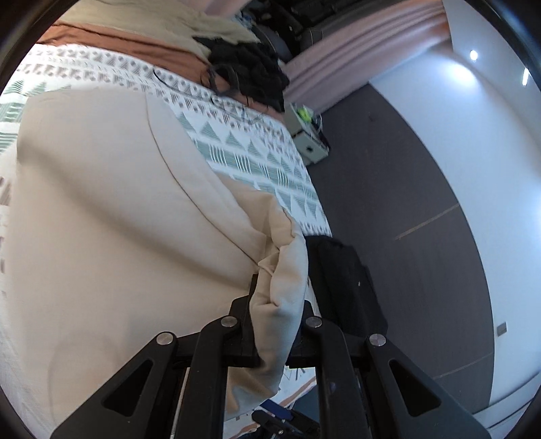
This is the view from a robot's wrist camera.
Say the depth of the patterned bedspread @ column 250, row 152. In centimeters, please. 58.9 cm.
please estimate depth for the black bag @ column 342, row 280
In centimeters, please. 46.6 cm.
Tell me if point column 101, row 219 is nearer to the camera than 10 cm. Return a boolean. False
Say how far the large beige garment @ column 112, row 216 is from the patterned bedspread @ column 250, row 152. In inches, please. 20.0 in.
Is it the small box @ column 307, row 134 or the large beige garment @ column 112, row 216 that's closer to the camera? The large beige garment.
